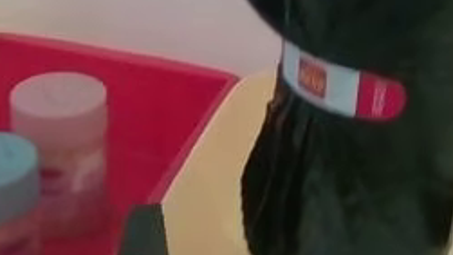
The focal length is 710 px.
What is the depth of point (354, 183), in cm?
15.9
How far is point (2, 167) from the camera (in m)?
0.307
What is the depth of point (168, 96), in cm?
46.0
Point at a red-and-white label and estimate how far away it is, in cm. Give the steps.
Position in the image: (345, 91)
Opposite edges: (281, 67), (402, 110)
Size in pixels = sqrt((402 - 281)^2 + (110 - 67)^2) = 128 px
Actual size ≈ 2.8 cm
Depth = focal length * actual size / size in pixels = 710 * 2.8 / 128 = 15.5 cm
